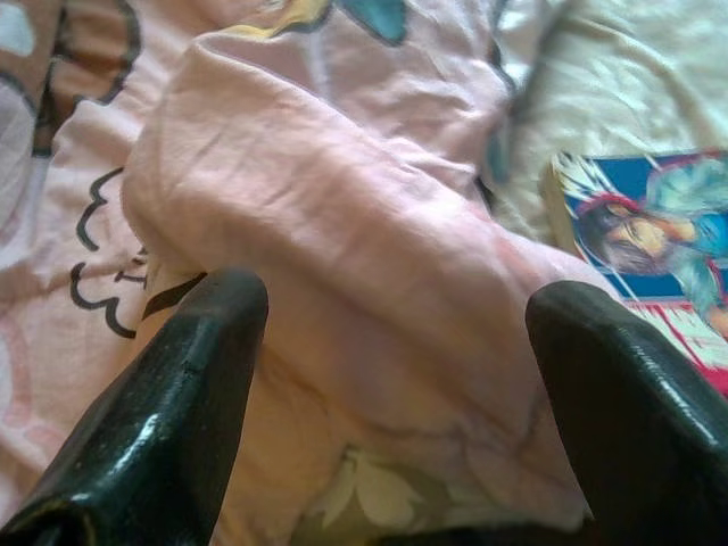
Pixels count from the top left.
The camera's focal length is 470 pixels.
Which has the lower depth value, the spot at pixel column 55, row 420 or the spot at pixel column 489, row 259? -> The spot at pixel column 489, row 259
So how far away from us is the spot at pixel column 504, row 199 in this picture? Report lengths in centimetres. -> Roughly 28.3 cm
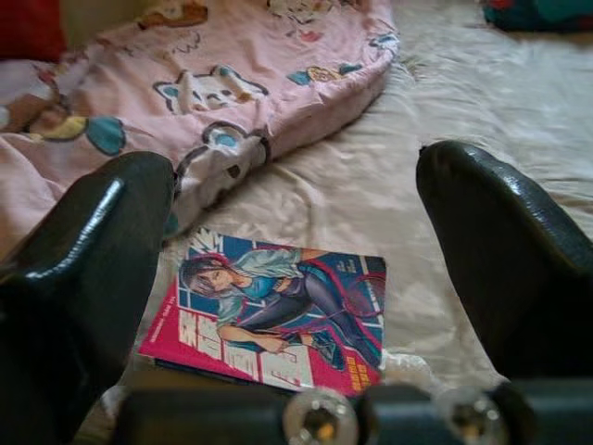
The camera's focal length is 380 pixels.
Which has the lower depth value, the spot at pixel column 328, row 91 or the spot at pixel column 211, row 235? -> The spot at pixel column 211, row 235
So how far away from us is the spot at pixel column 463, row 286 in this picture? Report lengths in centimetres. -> Roughly 8.0 cm
